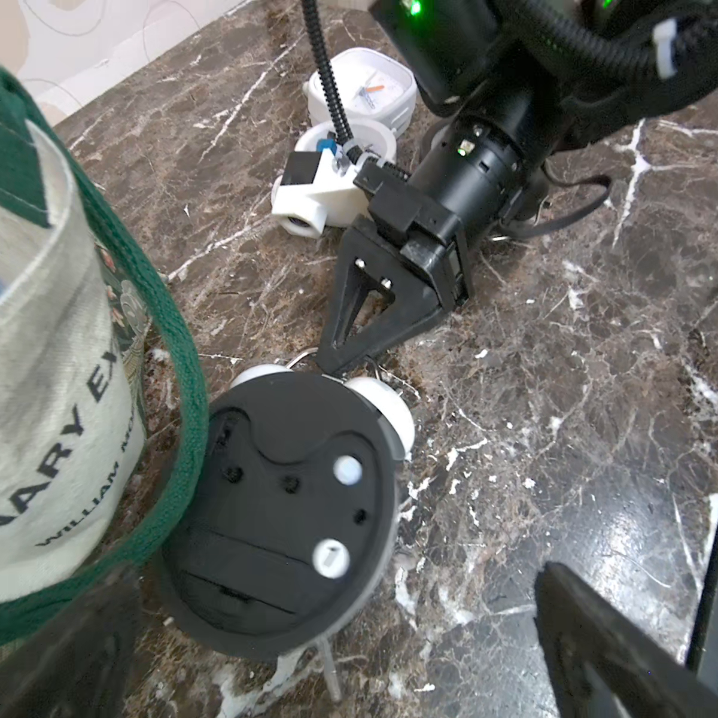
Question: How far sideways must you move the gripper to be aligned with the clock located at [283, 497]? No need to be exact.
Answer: Left by 20 mm

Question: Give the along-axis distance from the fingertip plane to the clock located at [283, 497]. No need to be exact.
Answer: 46 mm

